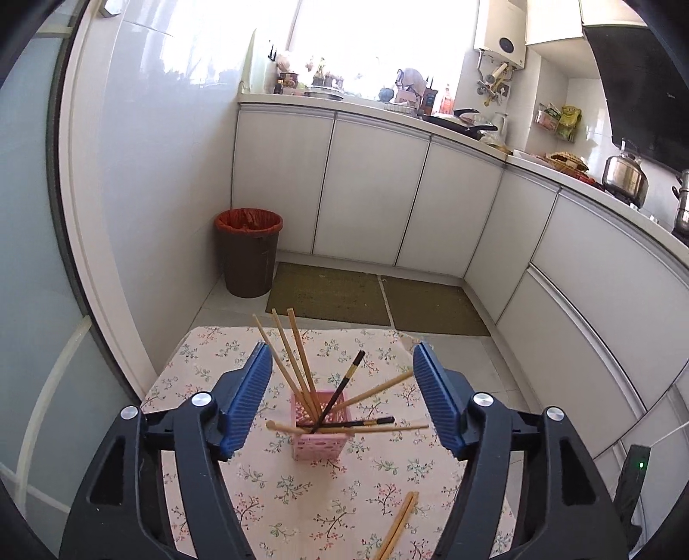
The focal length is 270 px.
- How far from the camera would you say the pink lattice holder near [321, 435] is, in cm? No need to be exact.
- Roughly 28 centimetres.
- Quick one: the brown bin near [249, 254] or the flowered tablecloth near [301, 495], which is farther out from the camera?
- My answer is the brown bin.
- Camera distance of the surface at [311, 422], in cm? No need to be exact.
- It's about 32 centimetres away.
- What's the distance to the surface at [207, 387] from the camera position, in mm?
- Roughly 395 millimetres.
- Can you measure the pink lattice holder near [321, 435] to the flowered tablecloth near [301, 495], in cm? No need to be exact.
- About 12 centimetres.
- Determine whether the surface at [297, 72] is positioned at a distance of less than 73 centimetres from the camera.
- No
